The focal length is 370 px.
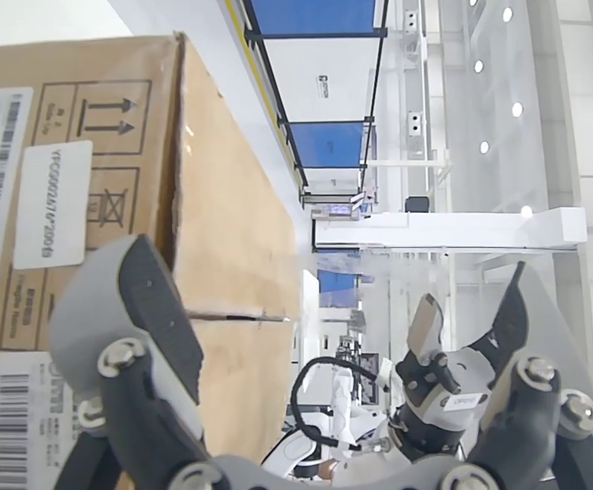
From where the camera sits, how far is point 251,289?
26.1 centimetres

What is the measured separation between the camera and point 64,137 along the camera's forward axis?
0.506 feet

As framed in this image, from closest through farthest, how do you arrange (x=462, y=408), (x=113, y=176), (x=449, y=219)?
(x=113, y=176)
(x=462, y=408)
(x=449, y=219)

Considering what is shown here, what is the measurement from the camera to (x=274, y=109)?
3.96m

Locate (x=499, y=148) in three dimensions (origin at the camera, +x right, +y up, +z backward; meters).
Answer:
(3.031, 1.452, -5.218)

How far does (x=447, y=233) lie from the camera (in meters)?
5.19

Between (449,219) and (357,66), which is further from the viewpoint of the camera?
(449,219)

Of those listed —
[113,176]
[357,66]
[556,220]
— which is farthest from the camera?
[556,220]

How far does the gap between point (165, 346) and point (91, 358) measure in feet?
0.05

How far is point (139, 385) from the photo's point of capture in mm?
79

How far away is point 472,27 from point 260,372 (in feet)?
23.54

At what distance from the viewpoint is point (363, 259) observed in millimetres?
6684

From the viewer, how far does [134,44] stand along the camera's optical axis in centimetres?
15.8

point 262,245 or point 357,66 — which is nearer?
point 262,245

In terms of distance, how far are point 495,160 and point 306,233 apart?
10.891 feet

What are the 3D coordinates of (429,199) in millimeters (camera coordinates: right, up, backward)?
(2328, 799, -6221)

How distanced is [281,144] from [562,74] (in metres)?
3.64

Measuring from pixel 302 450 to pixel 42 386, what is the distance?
206.8cm

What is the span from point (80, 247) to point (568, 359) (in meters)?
0.16

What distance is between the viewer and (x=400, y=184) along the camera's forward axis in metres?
6.24

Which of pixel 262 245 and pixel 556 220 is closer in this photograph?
pixel 262 245

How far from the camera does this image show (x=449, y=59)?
592.5cm

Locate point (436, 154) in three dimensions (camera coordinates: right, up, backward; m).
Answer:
(2.394, 1.545, -6.069)
